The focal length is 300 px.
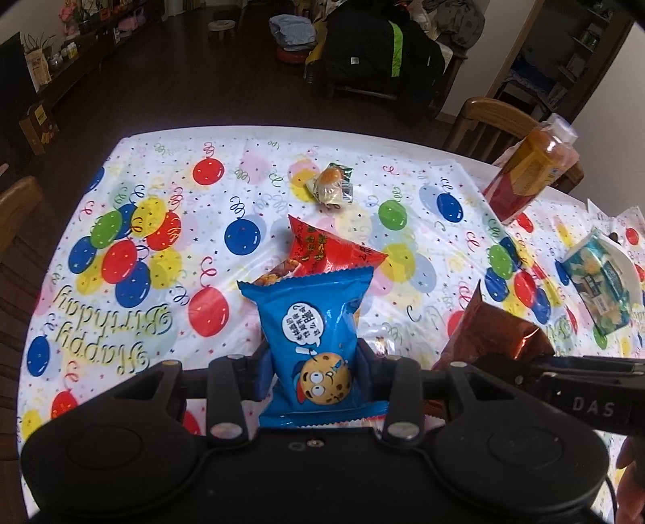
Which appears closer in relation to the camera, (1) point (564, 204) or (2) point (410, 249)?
(2) point (410, 249)

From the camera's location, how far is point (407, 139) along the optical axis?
159.0 cm

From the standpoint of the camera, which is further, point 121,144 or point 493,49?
point 493,49

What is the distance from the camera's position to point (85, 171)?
3.891 ft

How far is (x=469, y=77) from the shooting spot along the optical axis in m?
1.503

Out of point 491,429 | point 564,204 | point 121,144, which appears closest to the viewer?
point 491,429

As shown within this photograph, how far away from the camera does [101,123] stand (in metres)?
1.365

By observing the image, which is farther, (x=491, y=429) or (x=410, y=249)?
(x=410, y=249)

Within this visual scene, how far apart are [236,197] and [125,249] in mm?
141

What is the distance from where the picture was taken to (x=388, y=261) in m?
0.322

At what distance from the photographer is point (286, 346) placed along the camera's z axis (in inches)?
5.27

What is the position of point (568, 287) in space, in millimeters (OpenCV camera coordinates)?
(406, 21, 357)

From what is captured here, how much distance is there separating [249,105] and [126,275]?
1.644 meters

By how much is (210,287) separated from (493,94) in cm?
228.9

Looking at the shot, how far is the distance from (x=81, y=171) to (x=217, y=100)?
0.916m

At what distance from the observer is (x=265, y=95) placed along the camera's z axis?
5.321ft

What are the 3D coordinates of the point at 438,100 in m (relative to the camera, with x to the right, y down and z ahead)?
(0.804, -1.144, 1.621)

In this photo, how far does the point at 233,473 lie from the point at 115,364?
0.251 m

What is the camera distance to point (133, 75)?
1669mm

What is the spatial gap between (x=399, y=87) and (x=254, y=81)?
94.9cm

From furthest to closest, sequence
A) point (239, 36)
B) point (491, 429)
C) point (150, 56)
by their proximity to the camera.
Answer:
1. point (239, 36)
2. point (150, 56)
3. point (491, 429)

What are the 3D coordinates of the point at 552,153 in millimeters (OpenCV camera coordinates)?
(299, -153, 269)

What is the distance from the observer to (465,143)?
27.97 inches
